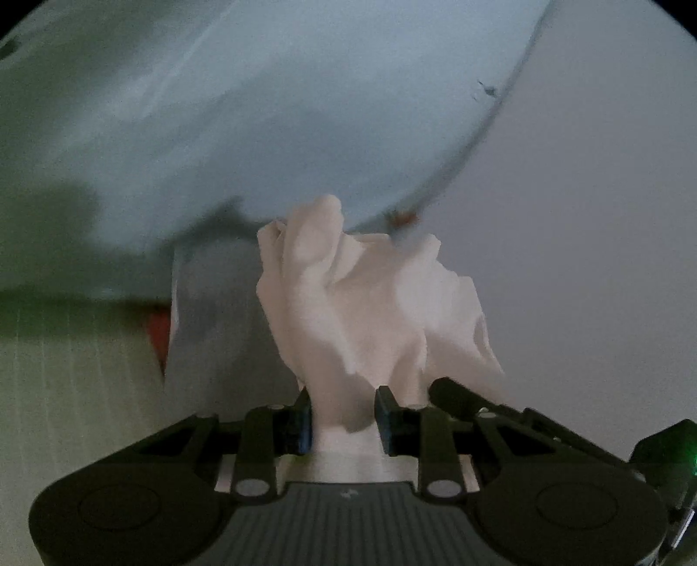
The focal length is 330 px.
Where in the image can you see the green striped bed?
(65, 392)

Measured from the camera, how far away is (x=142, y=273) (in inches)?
12.43

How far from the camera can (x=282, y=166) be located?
258mm

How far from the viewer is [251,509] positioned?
0.05 meters

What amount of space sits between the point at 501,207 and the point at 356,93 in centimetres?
24.2

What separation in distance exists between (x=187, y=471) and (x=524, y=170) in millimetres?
449

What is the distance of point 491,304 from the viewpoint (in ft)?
1.26

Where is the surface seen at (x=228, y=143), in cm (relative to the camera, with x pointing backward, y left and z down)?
(-20.8, 9.0, -13.0)

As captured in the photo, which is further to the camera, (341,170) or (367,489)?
(341,170)

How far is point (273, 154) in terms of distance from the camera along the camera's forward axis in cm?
24.1

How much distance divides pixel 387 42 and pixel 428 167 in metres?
0.17

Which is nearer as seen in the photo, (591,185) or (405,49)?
(405,49)

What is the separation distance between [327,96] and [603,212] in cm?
35.2

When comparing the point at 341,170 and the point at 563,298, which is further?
the point at 563,298

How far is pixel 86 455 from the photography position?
228mm

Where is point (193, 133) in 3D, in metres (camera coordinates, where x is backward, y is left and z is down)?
(-0.184, 0.110, -0.129)

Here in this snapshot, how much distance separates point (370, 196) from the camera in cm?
34.7

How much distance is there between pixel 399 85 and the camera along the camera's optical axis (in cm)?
24.0
